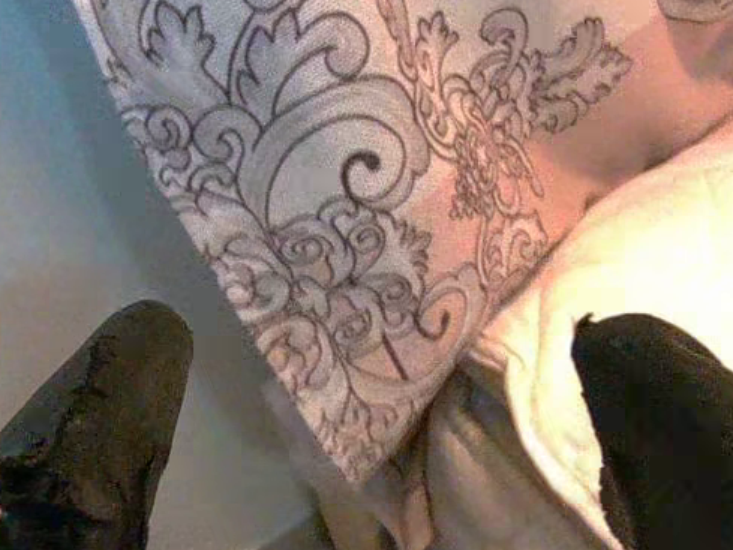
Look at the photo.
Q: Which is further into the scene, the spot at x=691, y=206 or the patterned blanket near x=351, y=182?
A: the spot at x=691, y=206
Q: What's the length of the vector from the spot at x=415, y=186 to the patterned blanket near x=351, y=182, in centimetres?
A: 2.7 centimetres
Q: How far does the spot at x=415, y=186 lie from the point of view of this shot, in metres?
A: 0.237 metres
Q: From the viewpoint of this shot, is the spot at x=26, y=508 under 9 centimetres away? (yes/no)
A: yes
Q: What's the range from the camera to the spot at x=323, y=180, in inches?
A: 8.8 inches
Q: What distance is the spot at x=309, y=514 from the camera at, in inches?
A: 32.9 inches
